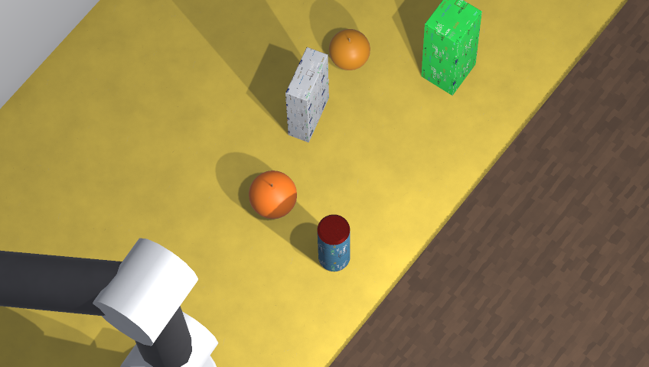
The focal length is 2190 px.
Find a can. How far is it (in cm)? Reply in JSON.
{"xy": [334, 242], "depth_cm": 352.9}
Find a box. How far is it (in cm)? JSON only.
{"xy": [308, 94], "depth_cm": 358.4}
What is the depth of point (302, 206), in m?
3.697
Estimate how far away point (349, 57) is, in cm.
373.8
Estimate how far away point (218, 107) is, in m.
3.767
